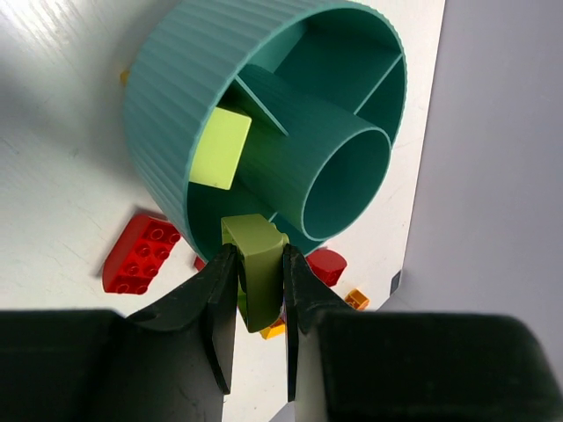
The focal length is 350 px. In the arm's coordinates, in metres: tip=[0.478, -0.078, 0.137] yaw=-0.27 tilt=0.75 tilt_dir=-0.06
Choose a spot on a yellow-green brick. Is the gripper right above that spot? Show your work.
Yellow-green brick: pixel (255, 286)
Where the gripper would land: (138, 145)
Gap right in the picture ≈ -0.014 m, after correcting for the viewing angle (in raw pixels, the point is right of the landing spot)
Gap up in the picture ≈ 0.002 m
Picture right, in the arm's axes = (cos(yaw), sin(yaw)) = (cos(-0.27), sin(-0.27)) = (0.964, -0.267)
Picture up, in the arm's axes = (-sin(yaw), cos(yaw)) = (0.267, 0.964)
Move = gap right · picture right + gap up · picture up = -0.014 · (0.964, -0.267) + 0.002 · (0.267, 0.964) = (-0.013, 0.006) m
Goal = tip + move = (0.478, -0.078) + (-0.013, 0.006) = (0.465, -0.072) m
Length of the move = √((-0.013)² + 0.006²) = 0.014 m
Lined up (within 0.02 m)? 0.014 < 0.02, so yes
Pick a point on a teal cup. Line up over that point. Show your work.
Teal cup: pixel (167, 114)
Where the gripper would land: (138, 145)
Gap right in the picture ≈ -0.008 m, after correcting for the viewing angle (in raw pixels, the point is right of the landing spot)
Gap up in the picture ≈ 0.051 m
Picture right, in the arm's axes = (cos(yaw), sin(yaw)) = (cos(-0.27), sin(-0.27)) = (0.964, -0.267)
Picture up, in the arm's axes = (-sin(yaw), cos(yaw)) = (0.267, 0.964)
Move = gap right · picture right + gap up · picture up = -0.008 · (0.964, -0.267) + 0.051 · (0.267, 0.964) = (0.006, 0.051) m
Goal = tip + move = (0.478, -0.078) + (0.006, 0.051) = (0.484, -0.027) m
Length of the move = √(0.006² + 0.051²) = 0.051 m
Already lined up (within 0.02 m)? 0.051 ≥ 0.02, so no
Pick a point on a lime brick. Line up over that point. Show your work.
Lime brick: pixel (220, 148)
Where the gripper would land: (138, 145)
Gap right in the picture ≈ 0.001 m
Gap up in the picture ≈ 0.040 m
Picture right, in the arm's axes = (cos(yaw), sin(yaw)) = (cos(-0.27), sin(-0.27)) = (0.964, -0.267)
Picture up, in the arm's axes = (-sin(yaw), cos(yaw)) = (0.267, 0.964)
Move = gap right · picture right + gap up · picture up = 0.001 · (0.964, -0.267) + 0.040 · (0.267, 0.964) = (0.012, 0.038) m
Goal = tip + move = (0.478, -0.078) + (0.012, 0.038) = (0.490, -0.040) m
Length of the move = √(0.012² + 0.038²) = 0.040 m
Already lined up (within 0.02 m)? 0.040 ≥ 0.02, so no
